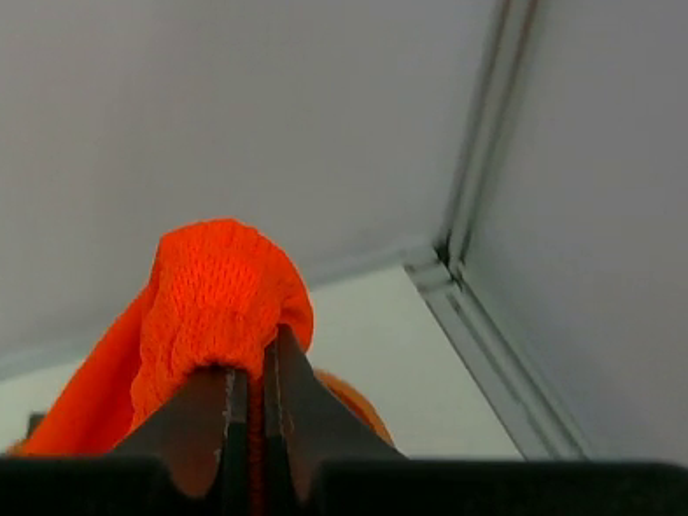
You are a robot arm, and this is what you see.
- I'd like the distance from the camera to pixel column 186, row 41. Give it in millimetres. No need to be exact.
- 494mm
- In the actual world, pixel column 147, row 186 is how far from pixel column 599, row 112? Give it in millimetres. No need to be exact.
- 361mm
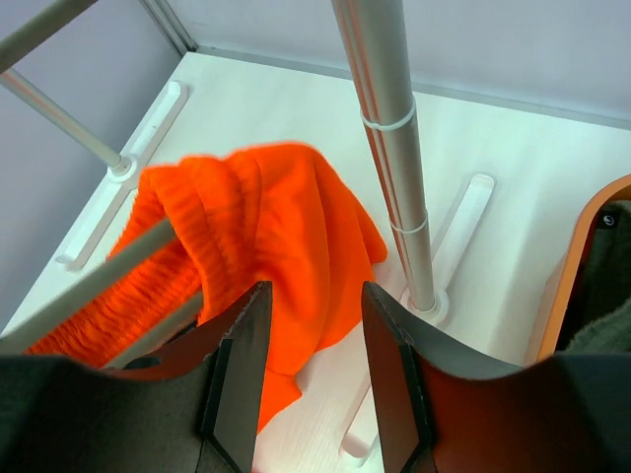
- I'd like the distance from the camera to pixel column 263, row 176. Give it in millimetres. No need to be exact.
- 174mm
- In the actual world, pixel column 405, row 358 is how far from pixel column 126, row 301? Give it in millimetres. No need to be exact.
- 190mm
